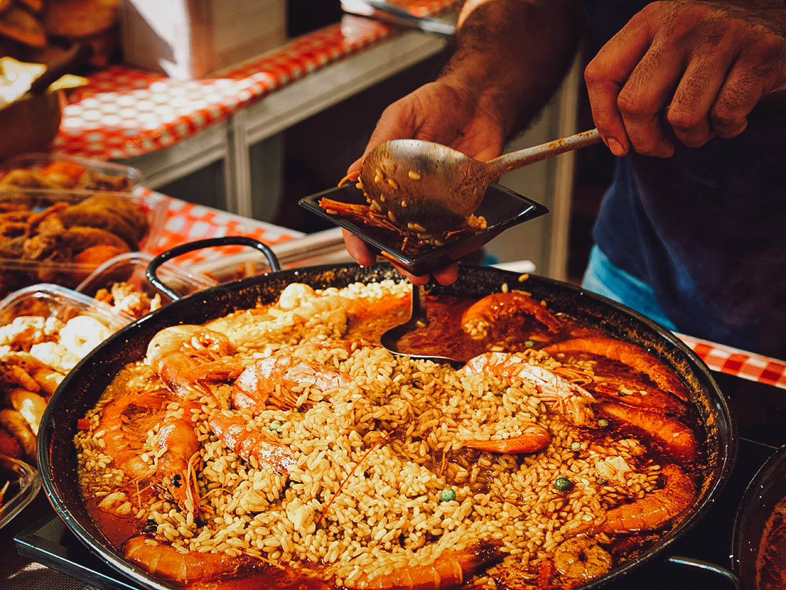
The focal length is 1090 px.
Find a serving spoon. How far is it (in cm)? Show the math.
Position in the image: (443, 178)
Edges: (367, 195), (598, 141)
Size in pixels = √((598 - 367)² + (195 - 141)²) = 237 px
True size ≈ 16.0 cm
Depth = focal length × true size / size in pixels = 1090 × 16.0 / 237 = 73.6 cm
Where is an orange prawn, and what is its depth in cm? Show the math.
Position in the image: (625, 358)
Edges: (553, 343), (686, 391)
Size in pixels = √((686 - 553)² + (391 - 343)²) = 141 px
True size ≈ 10.3 cm
Depth = focal length × true size / size in pixels = 1090 × 10.3 / 141 = 79.6 cm
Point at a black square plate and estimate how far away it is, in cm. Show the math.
Position in the image: (433, 258)
Edges: (302, 206), (547, 211)
Size in pixels = √((547 - 302)² + (211 - 206)²) = 245 px
True size ≈ 16.5 cm
Depth = focal length × true size / size in pixels = 1090 × 16.5 / 245 = 73.4 cm
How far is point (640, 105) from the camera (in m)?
0.692
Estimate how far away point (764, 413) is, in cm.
74.2
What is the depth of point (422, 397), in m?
0.742
